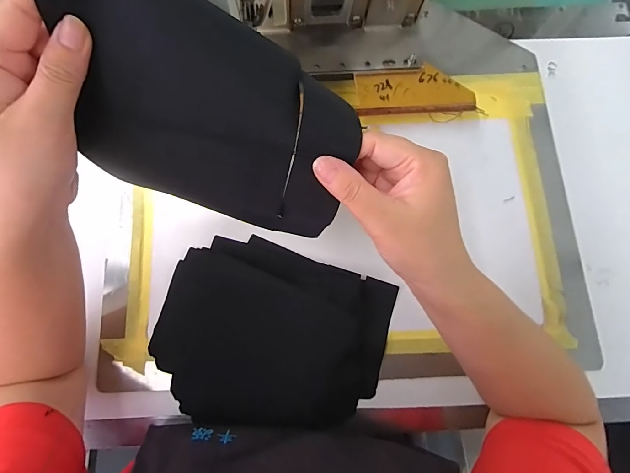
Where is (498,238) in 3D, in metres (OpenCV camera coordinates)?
(0.212, 0.002, 0.432)

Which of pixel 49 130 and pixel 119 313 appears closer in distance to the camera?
pixel 49 130

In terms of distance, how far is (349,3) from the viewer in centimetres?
41.0

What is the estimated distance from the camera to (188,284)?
1.284 ft

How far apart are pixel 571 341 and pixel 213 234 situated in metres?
0.406

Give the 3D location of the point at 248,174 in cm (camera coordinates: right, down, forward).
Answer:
(-4.9, -4.4, 25.2)

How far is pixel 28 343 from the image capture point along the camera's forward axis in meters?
0.261

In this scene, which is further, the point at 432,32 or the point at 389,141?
the point at 432,32

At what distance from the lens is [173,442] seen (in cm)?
28.9

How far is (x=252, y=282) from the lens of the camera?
1.313ft

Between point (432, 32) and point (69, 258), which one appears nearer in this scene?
point (69, 258)

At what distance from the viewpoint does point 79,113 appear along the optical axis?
0.610ft

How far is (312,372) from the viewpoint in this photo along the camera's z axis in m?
0.380

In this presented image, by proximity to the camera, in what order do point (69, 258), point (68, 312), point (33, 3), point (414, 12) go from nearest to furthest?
point (33, 3) < point (69, 258) < point (68, 312) < point (414, 12)

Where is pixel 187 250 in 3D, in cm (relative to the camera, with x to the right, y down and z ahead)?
(-14.7, 1.6, 39.6)

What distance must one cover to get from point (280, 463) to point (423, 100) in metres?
0.405

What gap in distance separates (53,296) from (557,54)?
616mm

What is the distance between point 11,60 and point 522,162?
1.606 ft

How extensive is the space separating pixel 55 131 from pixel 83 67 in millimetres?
37

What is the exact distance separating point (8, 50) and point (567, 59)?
57.5 cm

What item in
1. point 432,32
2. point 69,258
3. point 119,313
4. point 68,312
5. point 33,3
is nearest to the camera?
point 33,3

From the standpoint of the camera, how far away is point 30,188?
0.175 m

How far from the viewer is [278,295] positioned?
0.399 metres
